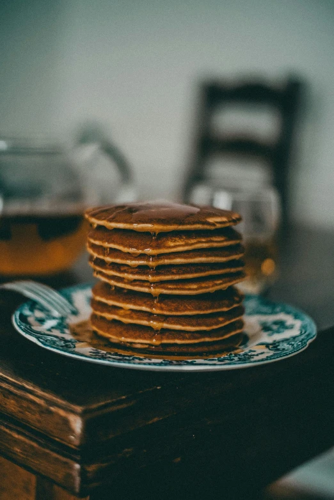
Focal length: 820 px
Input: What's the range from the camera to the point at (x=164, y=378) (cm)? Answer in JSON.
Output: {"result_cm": 52.7}
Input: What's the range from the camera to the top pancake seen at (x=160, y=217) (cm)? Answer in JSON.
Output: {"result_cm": 56.1}
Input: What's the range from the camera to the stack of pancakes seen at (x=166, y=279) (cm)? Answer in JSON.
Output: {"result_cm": 55.9}
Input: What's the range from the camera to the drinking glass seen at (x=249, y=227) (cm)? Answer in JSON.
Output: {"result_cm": 75.4}
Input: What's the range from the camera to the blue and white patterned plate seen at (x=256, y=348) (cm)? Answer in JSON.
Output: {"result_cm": 56.0}
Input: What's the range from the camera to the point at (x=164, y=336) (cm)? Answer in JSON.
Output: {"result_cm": 56.1}
